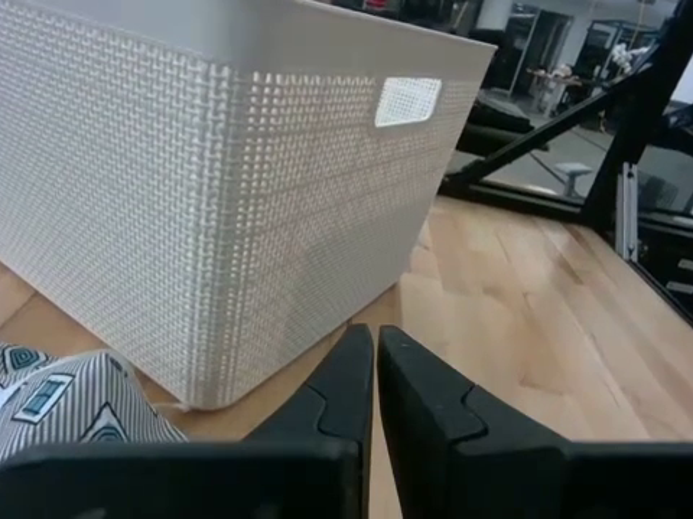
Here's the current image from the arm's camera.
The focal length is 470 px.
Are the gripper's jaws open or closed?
Closed or nearly closed
Say whether the point at (217, 327) is located less than 15 inches from the camera that shot this. Return a boolean.
True
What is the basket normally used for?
It is normally used for storing or carrying household items such as laundry.
Tell me the distance from the camera to the patterned cloth at (52, 415). A rough figure will do.
About 6 inches.
distance from the patterned cloth at (52, 415) to the point at (400, 401)? A rough figure will do.
About 5 inches.
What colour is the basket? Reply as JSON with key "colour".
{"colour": "white"}
Give the depth of the point at (93, 179) relative to the camera. A rough figure will do.
About 8 inches.
